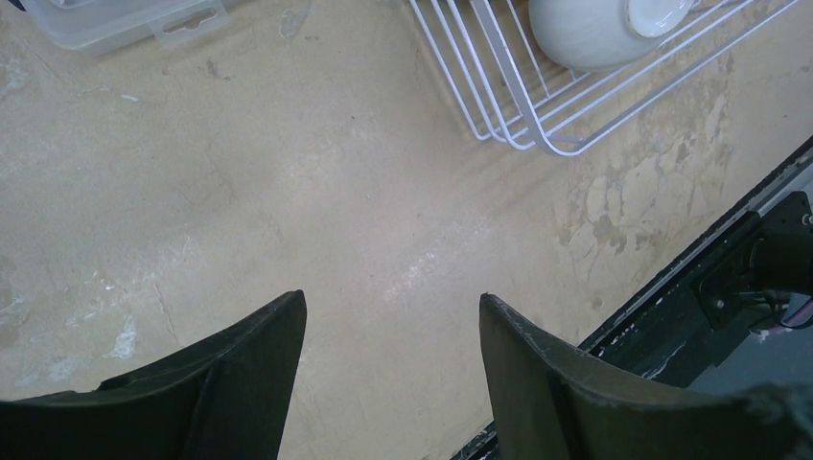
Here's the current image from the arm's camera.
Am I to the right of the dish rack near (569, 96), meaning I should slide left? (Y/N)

N.

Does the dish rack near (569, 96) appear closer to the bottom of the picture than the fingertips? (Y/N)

N.

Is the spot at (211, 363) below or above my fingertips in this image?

Below.

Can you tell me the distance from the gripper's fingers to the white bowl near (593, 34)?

24.0 centimetres.

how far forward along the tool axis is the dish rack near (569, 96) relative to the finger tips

26.1 centimetres.

